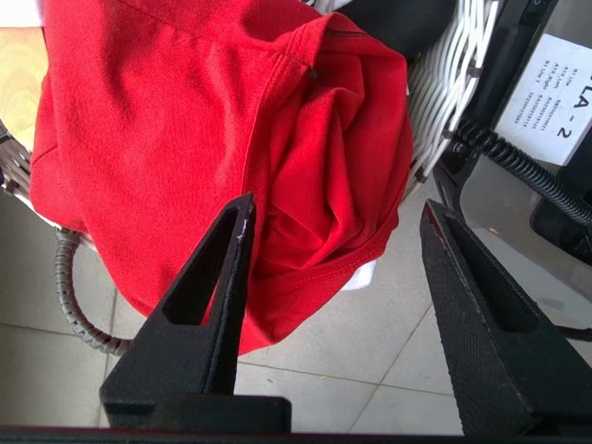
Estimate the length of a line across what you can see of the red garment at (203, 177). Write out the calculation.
True span ≈ 20.1 cm
Endpoints: (30, 177), (407, 177)
Span in pixels = 407 - 30 = 377 px
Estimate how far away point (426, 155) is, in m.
0.283
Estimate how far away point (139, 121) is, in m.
0.174
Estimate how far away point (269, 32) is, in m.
0.191
